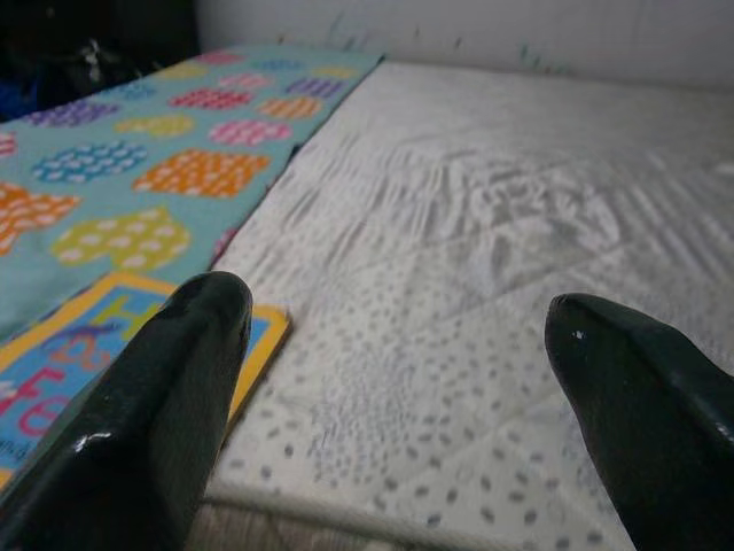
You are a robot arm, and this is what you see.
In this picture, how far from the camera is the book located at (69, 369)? 29.4 cm from the camera.
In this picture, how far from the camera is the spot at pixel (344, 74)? 110.4 cm from the camera.
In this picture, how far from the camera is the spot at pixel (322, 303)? 39.1 cm from the camera.
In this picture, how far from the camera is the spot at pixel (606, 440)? 7.9 cm from the camera.
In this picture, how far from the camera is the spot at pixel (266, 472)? 26.0 cm from the camera.
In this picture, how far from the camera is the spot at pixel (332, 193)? 57.0 cm from the camera.
